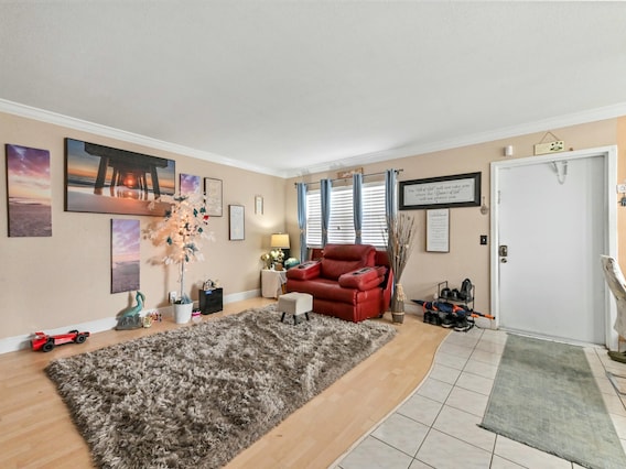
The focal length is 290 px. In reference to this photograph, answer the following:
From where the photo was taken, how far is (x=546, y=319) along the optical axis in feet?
11.8

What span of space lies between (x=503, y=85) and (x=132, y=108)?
3704mm

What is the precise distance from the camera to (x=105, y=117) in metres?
3.21

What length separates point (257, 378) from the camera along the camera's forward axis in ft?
7.64

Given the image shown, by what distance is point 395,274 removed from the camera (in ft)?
14.4

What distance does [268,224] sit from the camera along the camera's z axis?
19.2ft

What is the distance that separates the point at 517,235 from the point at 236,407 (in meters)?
3.80

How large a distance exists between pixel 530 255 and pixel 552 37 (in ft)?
8.24

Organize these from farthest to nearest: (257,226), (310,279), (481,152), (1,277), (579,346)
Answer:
(257,226) → (310,279) → (481,152) → (579,346) → (1,277)

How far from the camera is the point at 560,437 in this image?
185 cm

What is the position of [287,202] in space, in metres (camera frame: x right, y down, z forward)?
(-0.58, -0.71, 6.24)

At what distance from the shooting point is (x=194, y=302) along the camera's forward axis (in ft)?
14.7

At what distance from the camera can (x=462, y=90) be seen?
110 inches

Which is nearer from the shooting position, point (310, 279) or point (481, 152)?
point (481, 152)

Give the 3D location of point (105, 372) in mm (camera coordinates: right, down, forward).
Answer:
(-1780, 1183, 2359)

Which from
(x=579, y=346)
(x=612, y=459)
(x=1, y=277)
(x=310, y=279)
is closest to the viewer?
(x=612, y=459)

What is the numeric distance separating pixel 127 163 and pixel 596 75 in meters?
5.10

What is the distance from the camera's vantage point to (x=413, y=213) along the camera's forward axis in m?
4.55

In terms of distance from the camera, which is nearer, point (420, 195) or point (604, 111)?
point (604, 111)

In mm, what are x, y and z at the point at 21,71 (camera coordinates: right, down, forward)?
(-2444, -1369, 2276)

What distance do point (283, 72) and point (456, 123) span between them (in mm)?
2367

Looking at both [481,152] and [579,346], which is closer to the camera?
[579,346]

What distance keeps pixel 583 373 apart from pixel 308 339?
2.52 metres
